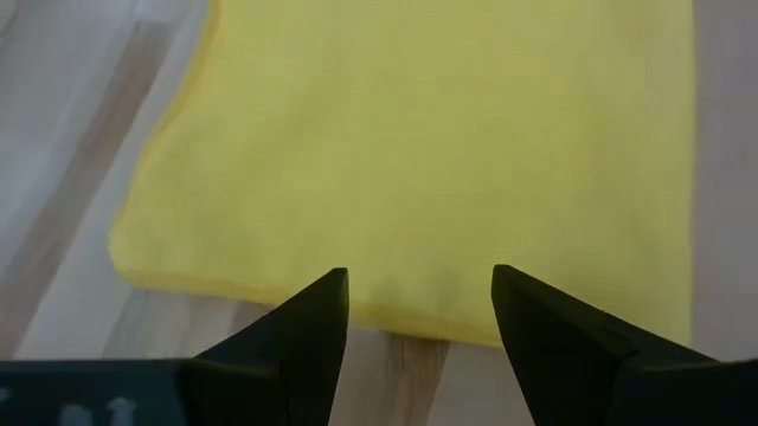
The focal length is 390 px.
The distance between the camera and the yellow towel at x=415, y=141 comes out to 5.8 inches.
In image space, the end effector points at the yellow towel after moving up.
